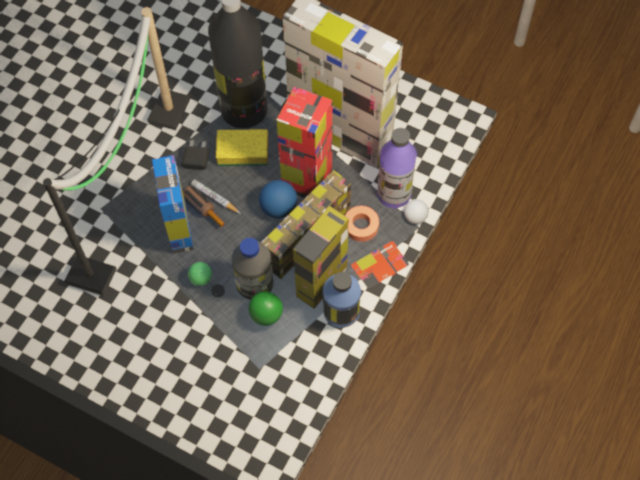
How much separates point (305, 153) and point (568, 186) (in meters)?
1.072

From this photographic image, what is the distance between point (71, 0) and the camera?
2.103 meters

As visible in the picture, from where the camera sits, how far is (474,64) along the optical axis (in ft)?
9.162

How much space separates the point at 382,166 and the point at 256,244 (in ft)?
0.850

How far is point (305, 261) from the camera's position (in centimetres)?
165.5

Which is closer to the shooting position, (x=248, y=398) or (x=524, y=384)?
(x=248, y=398)

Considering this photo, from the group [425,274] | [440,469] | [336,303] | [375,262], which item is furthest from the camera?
[425,274]

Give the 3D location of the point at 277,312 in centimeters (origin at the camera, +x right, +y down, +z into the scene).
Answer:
(-6.9, 11.8, 175.0)

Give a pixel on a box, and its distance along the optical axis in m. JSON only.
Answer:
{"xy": [320, 255], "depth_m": 1.652}

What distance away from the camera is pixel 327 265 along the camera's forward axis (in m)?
1.717

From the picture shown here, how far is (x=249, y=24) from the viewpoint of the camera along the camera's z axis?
1.748 metres

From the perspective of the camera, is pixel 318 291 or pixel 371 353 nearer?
pixel 318 291

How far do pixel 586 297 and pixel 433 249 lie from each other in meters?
0.371

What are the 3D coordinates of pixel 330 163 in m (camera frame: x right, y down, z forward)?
(0.018, -0.134, 1.884)

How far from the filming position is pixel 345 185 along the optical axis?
1.806 meters

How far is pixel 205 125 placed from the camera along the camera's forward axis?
196.8cm

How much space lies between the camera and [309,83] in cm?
181.7

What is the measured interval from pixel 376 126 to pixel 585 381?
92.3cm
